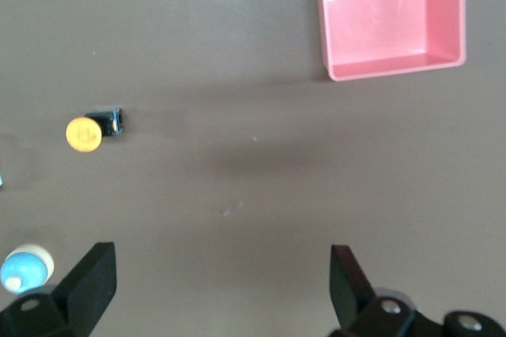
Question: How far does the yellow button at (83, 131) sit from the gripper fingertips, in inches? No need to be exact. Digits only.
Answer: 12

